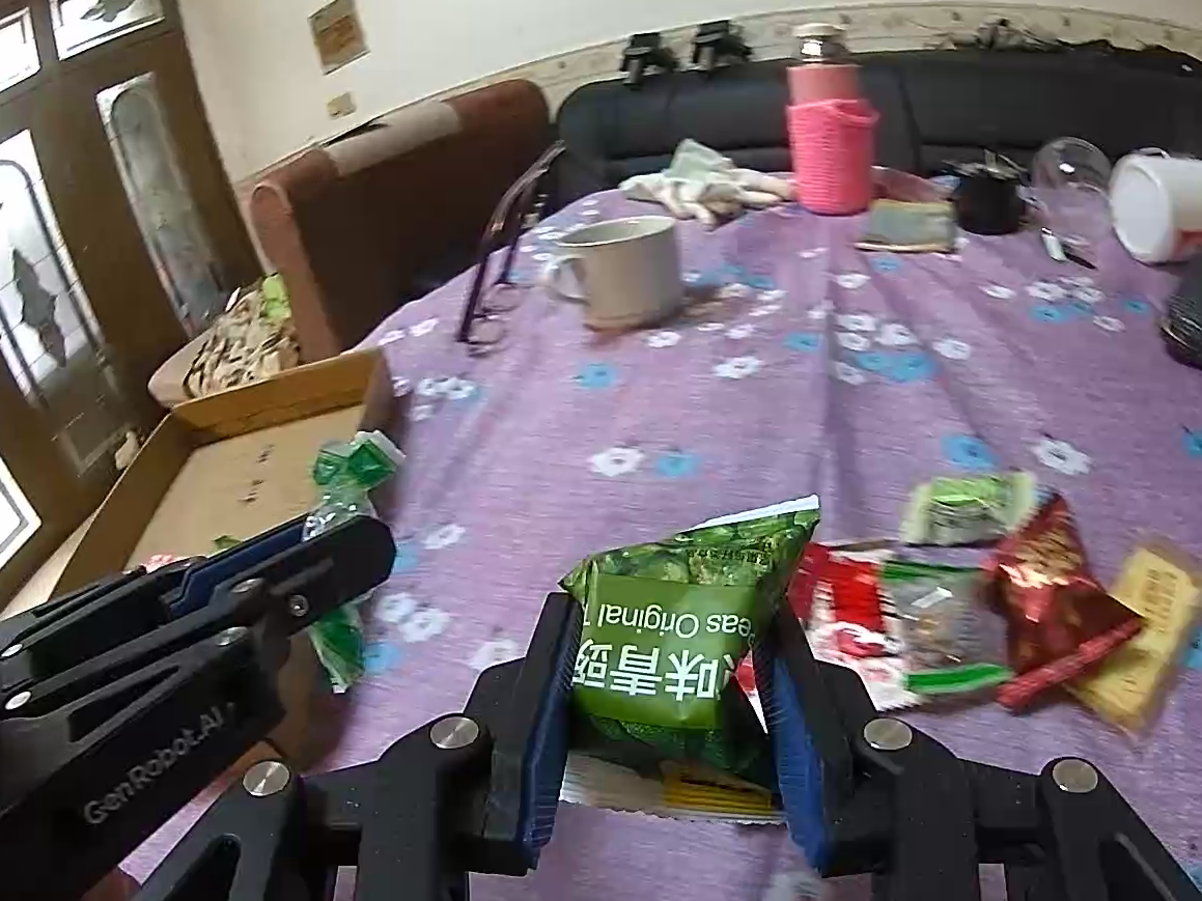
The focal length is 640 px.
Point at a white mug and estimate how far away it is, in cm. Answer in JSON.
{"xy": [622, 264], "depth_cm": 40.2}
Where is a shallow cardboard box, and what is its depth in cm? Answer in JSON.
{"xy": [225, 466], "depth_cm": 38.3}
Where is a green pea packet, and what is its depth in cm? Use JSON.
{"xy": [674, 611], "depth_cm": 9.9}
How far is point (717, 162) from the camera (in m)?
0.675
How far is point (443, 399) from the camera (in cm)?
40.9
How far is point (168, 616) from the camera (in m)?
0.124
